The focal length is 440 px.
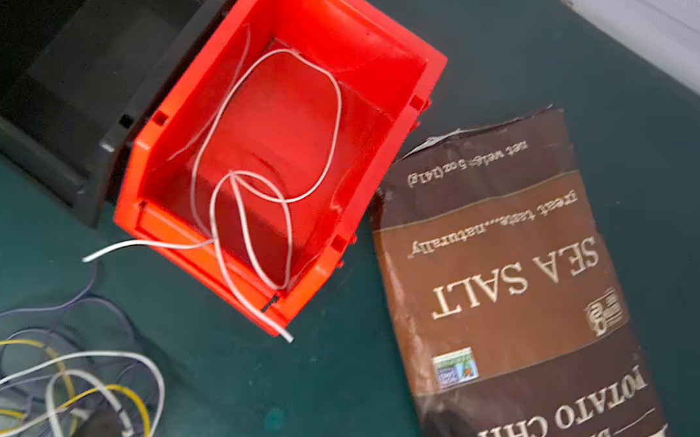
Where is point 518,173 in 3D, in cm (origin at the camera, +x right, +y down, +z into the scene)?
(11.7, -3.2, 34.4)

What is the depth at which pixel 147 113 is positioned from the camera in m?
0.218

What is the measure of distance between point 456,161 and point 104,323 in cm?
26.4

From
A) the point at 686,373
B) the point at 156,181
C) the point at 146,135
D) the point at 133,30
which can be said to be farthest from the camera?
the point at 686,373

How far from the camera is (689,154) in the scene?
432mm

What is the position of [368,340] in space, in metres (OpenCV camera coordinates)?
(0.010, 0.078, 0.319)

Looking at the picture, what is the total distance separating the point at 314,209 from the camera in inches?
12.35

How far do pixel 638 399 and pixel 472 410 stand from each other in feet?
0.390

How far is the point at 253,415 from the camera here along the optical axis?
28.8 centimetres

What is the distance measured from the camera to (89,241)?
27.0cm

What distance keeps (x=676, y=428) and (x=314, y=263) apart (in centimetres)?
31.1

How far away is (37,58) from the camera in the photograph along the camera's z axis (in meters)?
0.266

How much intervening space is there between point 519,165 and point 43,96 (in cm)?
34.4

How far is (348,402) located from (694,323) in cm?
28.0

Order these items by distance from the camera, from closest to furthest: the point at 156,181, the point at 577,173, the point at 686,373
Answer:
the point at 156,181
the point at 577,173
the point at 686,373

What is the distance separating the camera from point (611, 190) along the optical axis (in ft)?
1.313

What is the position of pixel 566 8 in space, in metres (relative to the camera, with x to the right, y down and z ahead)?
(0.185, -0.174, 0.419)

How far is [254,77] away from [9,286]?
0.214 meters

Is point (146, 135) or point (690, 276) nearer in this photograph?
point (146, 135)

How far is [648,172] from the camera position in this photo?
0.416 meters

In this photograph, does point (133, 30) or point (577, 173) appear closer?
point (133, 30)

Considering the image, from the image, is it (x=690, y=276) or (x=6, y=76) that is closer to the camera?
(x=6, y=76)

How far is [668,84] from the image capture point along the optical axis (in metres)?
0.439
